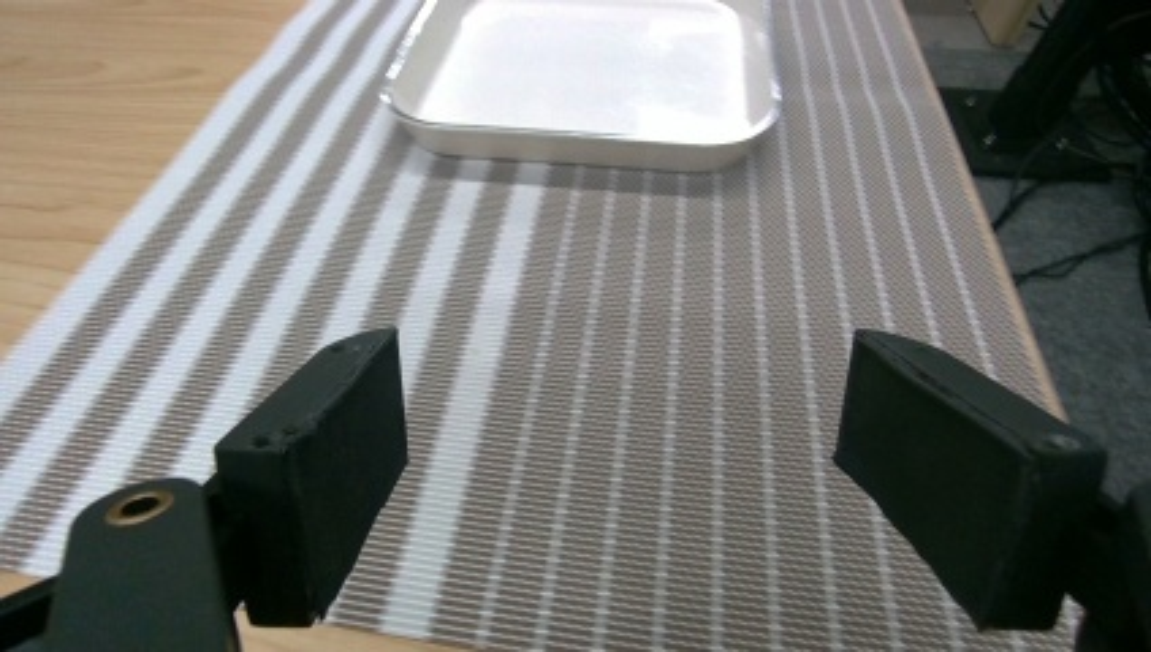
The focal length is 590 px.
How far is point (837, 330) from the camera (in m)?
0.177
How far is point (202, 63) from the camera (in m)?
0.278
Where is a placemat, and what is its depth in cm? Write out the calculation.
Position in the image: (625, 305)
Opposite edges: (39, 324), (1024, 324)
Apparent span = 1024 − 39 = 985 px
Actual span ≈ 30.7 cm
Distance = focal length × actual span / apparent span = 590 × 30.7 / 985 = 18.4 cm
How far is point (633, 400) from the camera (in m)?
0.165
